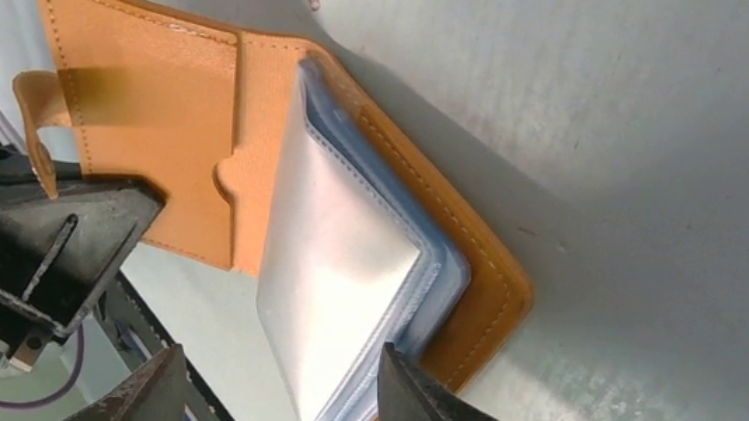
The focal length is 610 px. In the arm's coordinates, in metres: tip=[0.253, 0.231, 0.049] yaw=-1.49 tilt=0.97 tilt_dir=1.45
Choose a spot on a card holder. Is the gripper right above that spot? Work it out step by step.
Card holder: pixel (118, 38)
Spot straight below the gripper: (342, 326)
Error right in the image ≈ -0.080 m
Error up in the image ≈ 0.055 m
Image right, in the arm's axes = (cos(yaw), sin(yaw)) = (cos(-1.49), sin(-1.49)) = (0.081, -0.997)
Image up, in the arm's axes = (-sin(yaw), cos(yaw)) = (0.997, 0.081)
Move = error right · image right + error up · image up = -0.080 · (0.081, -0.997) + 0.055 · (0.997, 0.081) = (0.048, 0.084) m
Goal = tip + move = (0.253, 0.231) + (0.048, 0.084) = (0.301, 0.315) m
Length of the move = √(0.048² + 0.084²) = 0.097 m
Lined up (within 0.02 m)? 0.097 ≥ 0.02, so no
